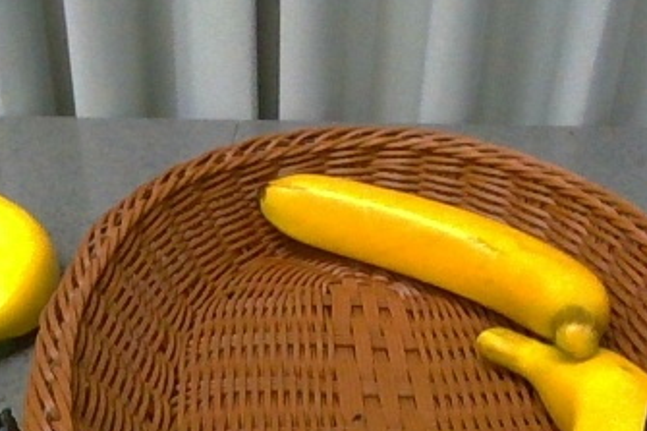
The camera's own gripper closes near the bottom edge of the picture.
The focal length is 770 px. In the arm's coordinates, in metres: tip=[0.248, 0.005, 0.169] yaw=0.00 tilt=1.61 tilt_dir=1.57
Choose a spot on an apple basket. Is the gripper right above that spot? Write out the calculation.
Apple basket: at (267, 418)
Spot straight below the gripper: below the image
Gap right in the image ≈ -0.004 m
Gap up in the image ≈ 0.167 m
Image right, in the arm's axes = (cos(yaw), sin(yaw)) = (cos(0.00), sin(0.00)) = (1.000, 0.000)
Image up, in the arm's axes = (-sin(yaw), cos(yaw)) = (0.000, 1.000)
Move = gap right * image right + gap up * image up = -0.004 * (1.000, 0.000) + 0.167 * (0.000, 1.000) = (-0.004, 0.167) m
Goal = tip + move = (0.248, 0.005) + (-0.004, 0.167) = (0.244, 0.172) m
Length of the move = sqrt((-0.004)^2 + 0.167^2) = 0.167 m
Lined up (within 0.02 m)? 0.167 >= 0.02, so no
